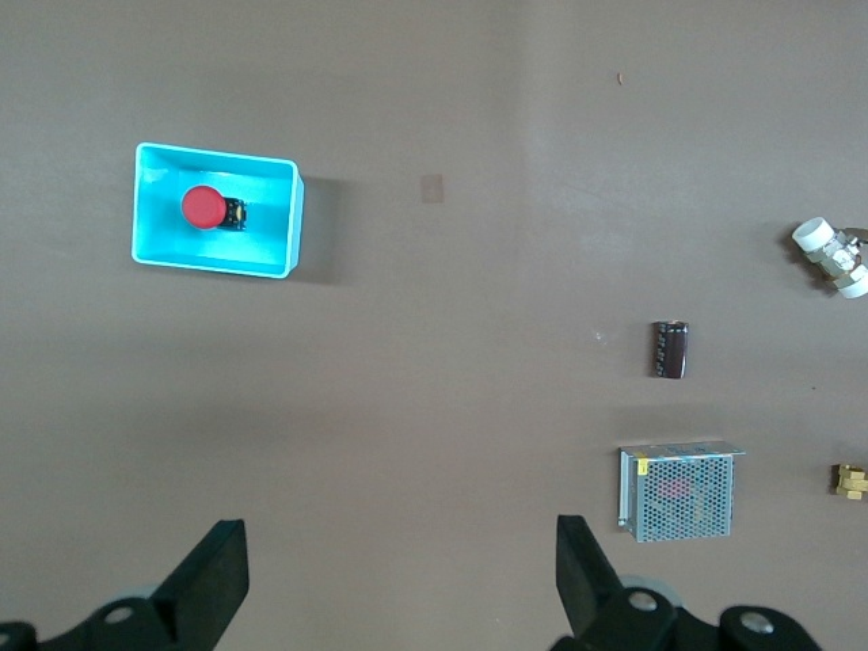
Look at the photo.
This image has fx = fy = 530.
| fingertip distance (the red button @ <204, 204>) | 0.408 meters |
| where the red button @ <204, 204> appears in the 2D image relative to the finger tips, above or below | above |
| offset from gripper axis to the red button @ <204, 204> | 0.201 meters to the left, then 0.149 meters up |
